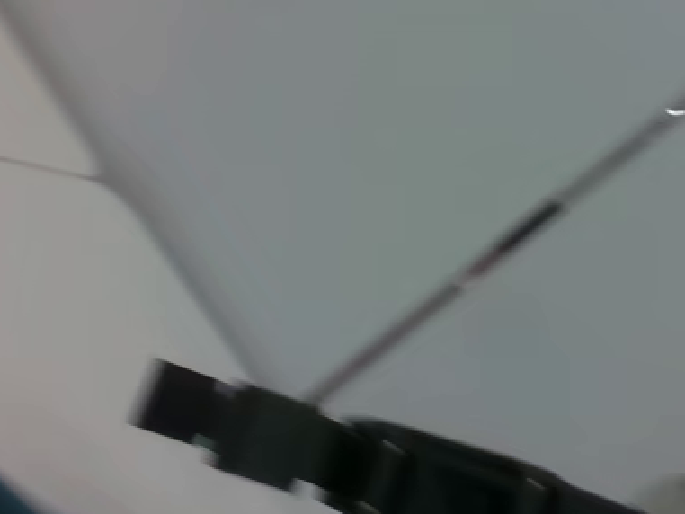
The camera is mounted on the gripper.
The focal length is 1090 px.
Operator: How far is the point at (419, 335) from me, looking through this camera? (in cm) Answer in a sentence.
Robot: It's 63.0cm away.
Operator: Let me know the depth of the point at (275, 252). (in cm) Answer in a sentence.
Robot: The camera is 65.9cm from the point at (275, 252).
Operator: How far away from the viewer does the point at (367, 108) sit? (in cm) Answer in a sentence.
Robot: The point at (367, 108) sits about 64.0cm away.
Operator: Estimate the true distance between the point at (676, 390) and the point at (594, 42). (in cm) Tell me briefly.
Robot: approx 19.4cm
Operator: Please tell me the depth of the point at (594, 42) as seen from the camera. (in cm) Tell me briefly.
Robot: 59.6cm.
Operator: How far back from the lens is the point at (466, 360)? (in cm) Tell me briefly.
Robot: Looks like 62.1cm.
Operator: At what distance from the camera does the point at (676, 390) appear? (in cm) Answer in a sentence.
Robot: I'd say 58.1cm.
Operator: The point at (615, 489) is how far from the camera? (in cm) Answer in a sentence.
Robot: The point at (615, 489) sits about 59.4cm away.
